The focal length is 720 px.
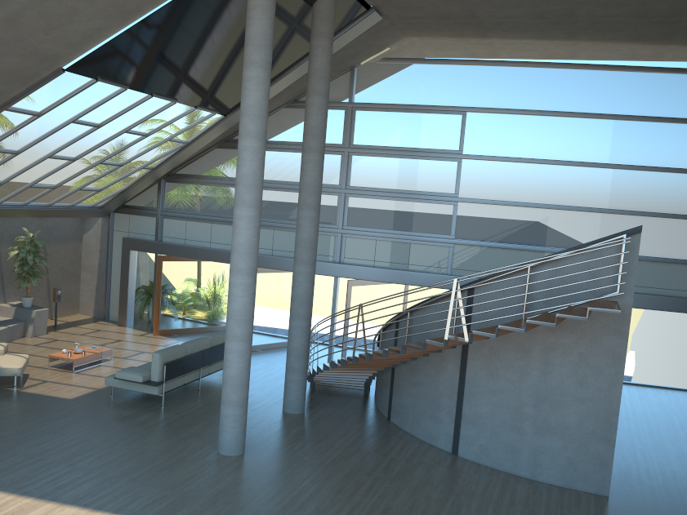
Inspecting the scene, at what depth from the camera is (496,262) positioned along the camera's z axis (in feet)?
49.7

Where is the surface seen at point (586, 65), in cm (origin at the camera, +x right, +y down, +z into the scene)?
(482, -380, 1456)

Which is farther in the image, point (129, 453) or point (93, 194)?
point (93, 194)

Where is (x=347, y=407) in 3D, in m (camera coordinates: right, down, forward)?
(0.07, 2.67, 12.84)

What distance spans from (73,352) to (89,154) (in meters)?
3.93

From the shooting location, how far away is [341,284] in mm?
31509

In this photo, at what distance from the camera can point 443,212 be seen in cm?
1535

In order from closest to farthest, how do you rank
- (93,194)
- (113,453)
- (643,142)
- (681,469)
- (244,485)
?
(244,485) → (113,453) → (681,469) → (643,142) → (93,194)

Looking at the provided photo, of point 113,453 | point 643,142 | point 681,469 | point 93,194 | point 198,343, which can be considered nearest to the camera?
point 113,453

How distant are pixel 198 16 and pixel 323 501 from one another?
702 centimetres

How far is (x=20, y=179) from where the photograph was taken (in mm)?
14076

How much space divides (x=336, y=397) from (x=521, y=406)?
426cm

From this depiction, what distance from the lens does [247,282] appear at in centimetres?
984

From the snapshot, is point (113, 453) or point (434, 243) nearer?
point (113, 453)

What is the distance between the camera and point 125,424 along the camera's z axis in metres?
10.9

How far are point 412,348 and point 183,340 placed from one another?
8.91 m

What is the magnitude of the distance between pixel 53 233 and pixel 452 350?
11.8 metres

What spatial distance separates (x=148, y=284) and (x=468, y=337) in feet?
44.2

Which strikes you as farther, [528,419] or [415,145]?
[415,145]

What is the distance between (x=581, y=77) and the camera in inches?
578

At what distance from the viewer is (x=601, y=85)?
14.6 meters

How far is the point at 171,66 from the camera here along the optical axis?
11.9m

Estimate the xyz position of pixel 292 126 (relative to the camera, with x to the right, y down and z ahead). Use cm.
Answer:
(-114, -295, 1627)
